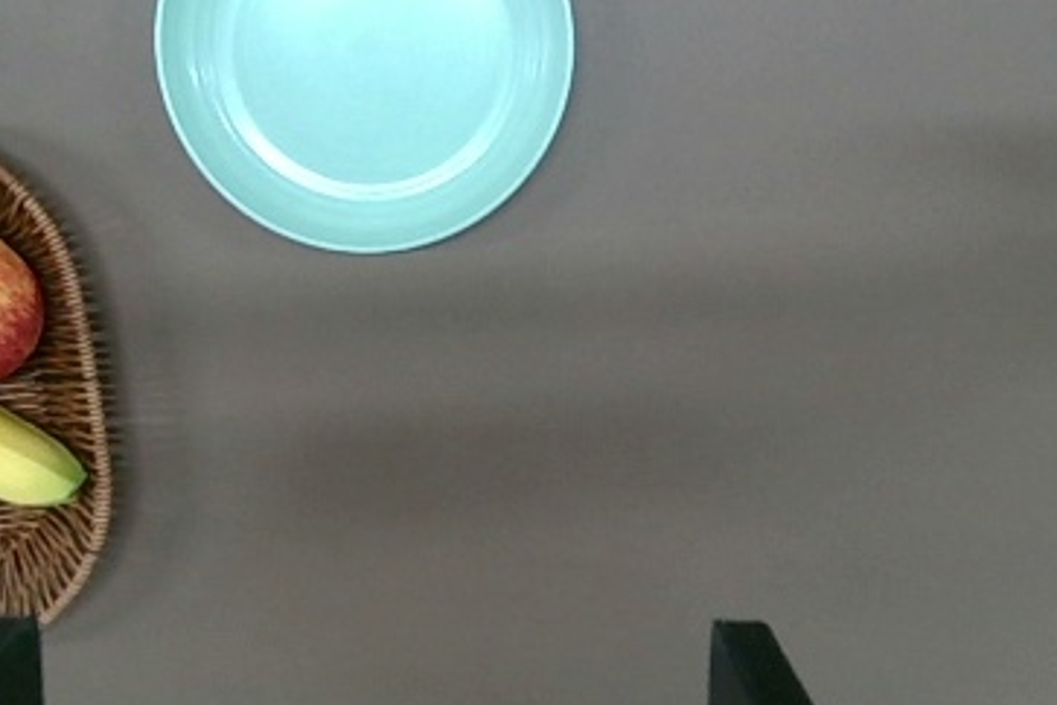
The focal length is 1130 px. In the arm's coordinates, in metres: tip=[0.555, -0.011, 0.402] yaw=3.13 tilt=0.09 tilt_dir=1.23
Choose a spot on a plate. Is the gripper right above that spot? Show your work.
Plate: pixel (365, 45)
Going straight down, the gripper lands at: (453, 208)
Error right in the image ~ -0.042 m
Error up in the image ~ 0.079 m
Image right, in the arm's axes = (cos(yaw), sin(yaw)) = (cos(3.13), sin(3.13)) = (-1.000, 0.012)
Image up, in the arm's axes = (-sin(yaw), cos(yaw)) = (-0.012, -1.000)
Move = error right * image right + error up * image up = -0.042 * (-1.000, 0.012) + 0.079 * (-0.012, -1.000) = (0.041, -0.080) m
Target = tip + move = (0.555, -0.011) + (0.041, -0.080) = (0.596, -0.091) m
Distance to move = sqrt(0.041**2 + (-0.080)**2) = 0.090 m
Lined up (within 0.02 m)? 0.090 >= 0.02, so no
